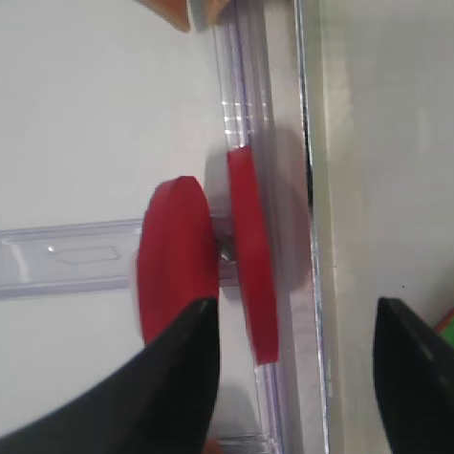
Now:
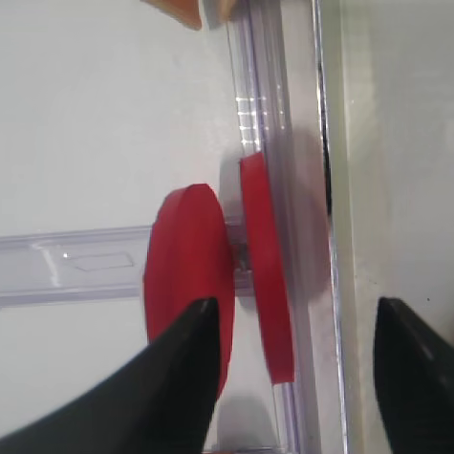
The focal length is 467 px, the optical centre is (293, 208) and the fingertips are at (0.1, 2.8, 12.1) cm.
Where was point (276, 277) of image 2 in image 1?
[263, 268]
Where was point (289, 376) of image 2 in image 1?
[273, 364]
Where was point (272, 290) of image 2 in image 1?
[258, 281]
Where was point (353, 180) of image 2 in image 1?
[332, 174]
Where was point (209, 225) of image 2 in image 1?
[196, 217]
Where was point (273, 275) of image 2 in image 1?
[260, 266]
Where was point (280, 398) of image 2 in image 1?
[263, 385]
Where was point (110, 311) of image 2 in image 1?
[96, 303]
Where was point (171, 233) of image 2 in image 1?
[161, 225]
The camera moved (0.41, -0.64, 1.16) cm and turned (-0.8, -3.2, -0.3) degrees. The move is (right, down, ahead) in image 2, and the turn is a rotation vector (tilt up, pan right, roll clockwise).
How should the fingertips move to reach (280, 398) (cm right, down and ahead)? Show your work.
In image 1: (263, 385)
Lens distortion: small
With the camera's turn undone = (263, 385) rotated by (0.8, 3.2, 0.3) degrees = (288, 377)
Parallax in y = 377 − 398 = -21 px
Pixels from centre = 377 − 208 = 169 px
Depth = (focal length × move down − pixels from centre × move ahead) ÷ parallax = (467 × (-0.64) − 169 × 1.16) ÷ (-21) = (-298.88 − 196.04) ÷ (-21) = -494.92 ÷ (-21) = 23.6 cm
Right of the camera = (x − centre x) × depth ÷ focal length = (280 − 293) × 23.6 ÷ 467 = -0.7 cm
Down from the camera = (y − centre y) × depth ÷ focal length = (398 − 208) × 23.6 ÷ 467 = 9.6 cm
From the fingertips = (right, down, depth) − fingertips = (-0.7, 9.6, 23.6) − (0.1, 2.8, 12.1) = (-0.8, 6.8, 11.5) cm
If I closed now, would that point be between the fingertips? no
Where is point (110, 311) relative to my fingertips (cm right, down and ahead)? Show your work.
In image 1: (96, 303)
Lens distortion: small
With the camera's turn undone = (96, 303) rotated by (0.8, 3.2, 0.3) degrees = (126, 293)
Parallax in y = 293 − 311 = -18 px
Pixels from centre = 293 − 208 = 85 px
Depth = (focal length × move down − pixels from centre × move ahead) ÷ parallax = (467 × (-0.64) − 85 × 1.16) ÷ (-18) = (-298.88 − 98.6) ÷ (-18) = -397.48 ÷ (-18) = 22.1 cm
Right of the camera = (x − centre x) × depth ÷ focal length = (110 − 293) × 22.1 ÷ 467 = -8.7 cm
Down from the camera = (y − centre y) × depth ÷ focal length = (311 − 208) × 22.1 ÷ 467 = 4.9 cm
From the fingertips = (right, down, depth) − fingertips = (-8.7, 4.9, 22.1) − (0.1, 2.8, 12.1) = (-8.8, 2.1, 10.0) cm
If I closed now, would that point be between the fingertips? no
